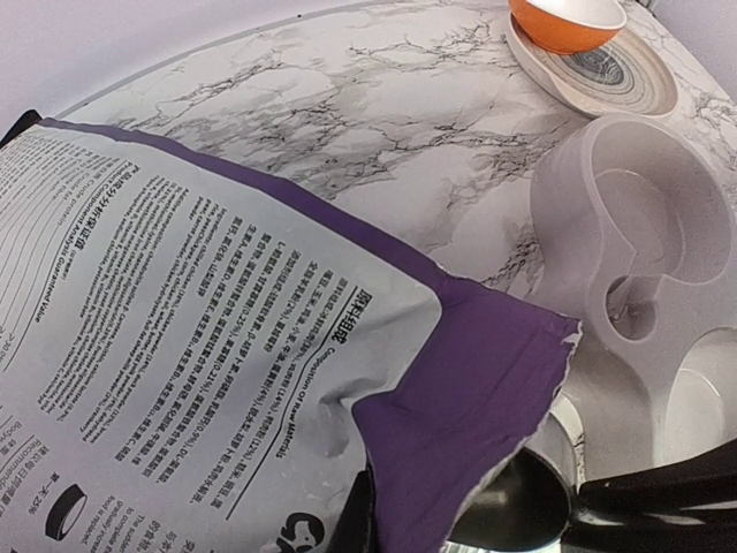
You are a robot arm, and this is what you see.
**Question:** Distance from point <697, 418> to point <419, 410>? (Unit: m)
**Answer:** Approximately 0.236 metres

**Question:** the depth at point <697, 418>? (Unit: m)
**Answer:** Approximately 0.192 metres

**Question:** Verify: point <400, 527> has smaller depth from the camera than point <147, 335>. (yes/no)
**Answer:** Yes

